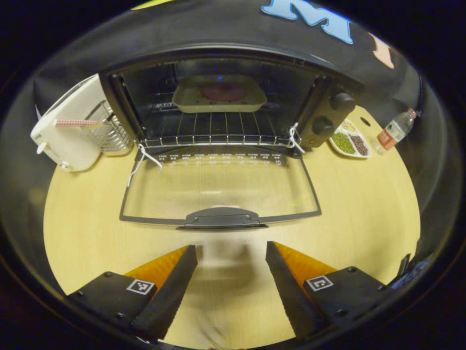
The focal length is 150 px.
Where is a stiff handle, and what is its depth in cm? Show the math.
Pixel: (223, 217)
Edges: (186, 218), (259, 218)
Apparent span = 259 − 186 = 73 px
True span ≈ 9.6 cm
Depth = focal length × true span ÷ apparent span = 150 × 9.6 ÷ 73 = 19.7 cm
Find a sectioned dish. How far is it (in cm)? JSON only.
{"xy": [350, 141], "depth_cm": 29.2}
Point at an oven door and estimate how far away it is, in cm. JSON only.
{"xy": [220, 189], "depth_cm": 23.6}
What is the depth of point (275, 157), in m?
0.266
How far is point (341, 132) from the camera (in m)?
0.303
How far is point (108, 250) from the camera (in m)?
0.175
